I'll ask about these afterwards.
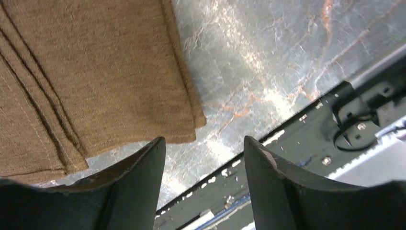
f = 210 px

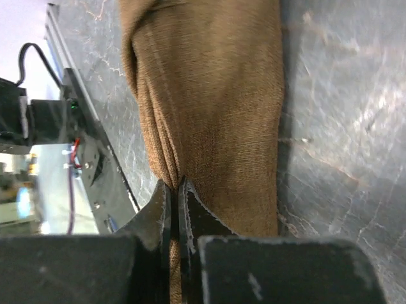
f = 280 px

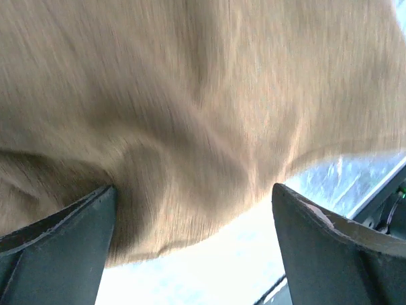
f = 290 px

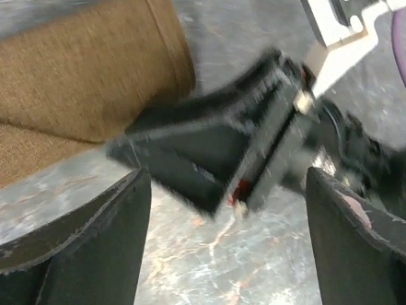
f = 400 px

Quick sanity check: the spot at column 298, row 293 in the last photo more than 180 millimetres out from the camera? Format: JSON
{"value": true}
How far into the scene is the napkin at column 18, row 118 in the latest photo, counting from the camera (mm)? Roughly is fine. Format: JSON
{"value_mm": 246}
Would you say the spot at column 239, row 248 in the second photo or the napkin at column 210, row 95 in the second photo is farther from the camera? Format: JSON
{"value": "napkin at column 210, row 95 in the second photo"}
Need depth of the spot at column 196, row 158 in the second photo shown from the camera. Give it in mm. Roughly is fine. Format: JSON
{"value_mm": 138}
